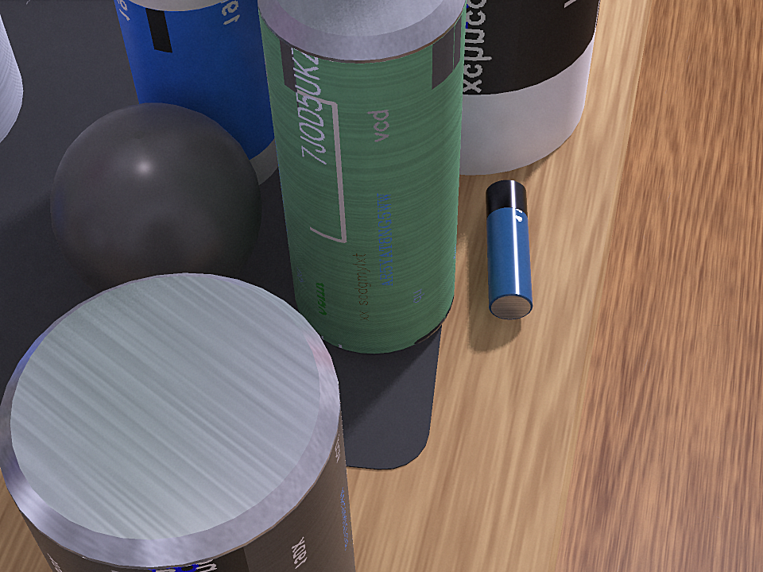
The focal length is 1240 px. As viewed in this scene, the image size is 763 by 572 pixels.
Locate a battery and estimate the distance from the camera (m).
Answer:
[508,250], 0.411 m

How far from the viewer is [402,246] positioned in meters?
0.357

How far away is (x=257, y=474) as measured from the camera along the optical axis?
0.833 ft

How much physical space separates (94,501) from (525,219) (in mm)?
213

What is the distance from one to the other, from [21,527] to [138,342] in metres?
0.124

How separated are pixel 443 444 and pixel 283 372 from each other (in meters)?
0.125

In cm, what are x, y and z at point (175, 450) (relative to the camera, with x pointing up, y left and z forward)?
(-3.4, 4.3, 25.8)

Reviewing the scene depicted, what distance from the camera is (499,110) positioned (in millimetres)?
425

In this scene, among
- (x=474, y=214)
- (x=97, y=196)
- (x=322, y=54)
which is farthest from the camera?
(x=474, y=214)

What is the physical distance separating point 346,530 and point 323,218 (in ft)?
0.302

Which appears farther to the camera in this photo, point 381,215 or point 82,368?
point 381,215

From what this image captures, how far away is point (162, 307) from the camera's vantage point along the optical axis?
0.920 ft

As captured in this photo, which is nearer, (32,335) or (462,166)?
(32,335)

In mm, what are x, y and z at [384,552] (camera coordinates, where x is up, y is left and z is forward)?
(-78, -1, 362)

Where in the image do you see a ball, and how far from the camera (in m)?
(154, 198), 0.366 m

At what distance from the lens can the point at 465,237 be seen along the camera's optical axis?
1.420 feet

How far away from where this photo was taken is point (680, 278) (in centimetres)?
140.0

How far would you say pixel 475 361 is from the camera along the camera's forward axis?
40.2 cm

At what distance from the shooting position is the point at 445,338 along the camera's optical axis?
40.7cm
